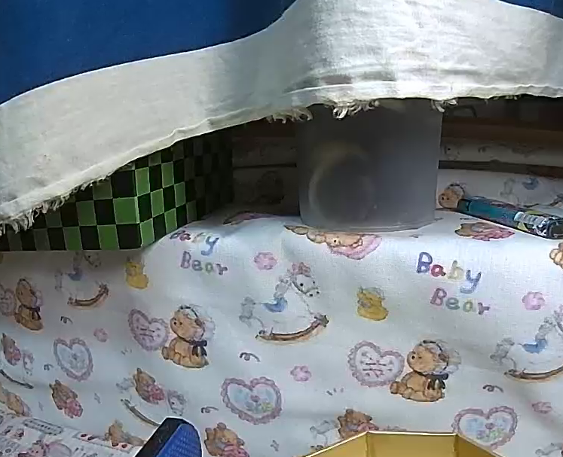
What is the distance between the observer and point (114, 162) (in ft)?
0.647

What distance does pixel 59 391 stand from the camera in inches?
11.54

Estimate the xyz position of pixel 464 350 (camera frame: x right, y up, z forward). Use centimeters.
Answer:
(8.9, -6.0, 20.7)

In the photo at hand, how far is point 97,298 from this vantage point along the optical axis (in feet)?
0.866

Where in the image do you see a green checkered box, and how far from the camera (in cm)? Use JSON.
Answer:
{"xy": [131, 210], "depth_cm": 22.2}

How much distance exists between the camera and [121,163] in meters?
0.200

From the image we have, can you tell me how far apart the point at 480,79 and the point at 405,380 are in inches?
5.96

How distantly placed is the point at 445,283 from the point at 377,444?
95mm

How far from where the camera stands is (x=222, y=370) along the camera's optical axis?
0.249 metres

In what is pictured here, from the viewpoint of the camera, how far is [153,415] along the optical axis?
27.4cm

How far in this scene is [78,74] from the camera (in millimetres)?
178

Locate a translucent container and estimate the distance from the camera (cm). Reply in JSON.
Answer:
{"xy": [368, 172], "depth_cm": 22.7}

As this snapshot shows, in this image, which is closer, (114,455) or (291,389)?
(291,389)

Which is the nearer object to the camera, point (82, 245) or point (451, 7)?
point (451, 7)

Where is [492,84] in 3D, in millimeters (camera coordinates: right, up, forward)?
(85, 64, 175)

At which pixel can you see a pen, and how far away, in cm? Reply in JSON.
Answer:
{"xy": [515, 217], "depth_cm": 22.1}

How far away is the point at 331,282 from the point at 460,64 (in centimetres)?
11.7

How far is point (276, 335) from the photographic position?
23.7cm

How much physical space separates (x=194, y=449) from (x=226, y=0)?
0.636 feet

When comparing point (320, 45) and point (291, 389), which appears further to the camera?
point (291, 389)
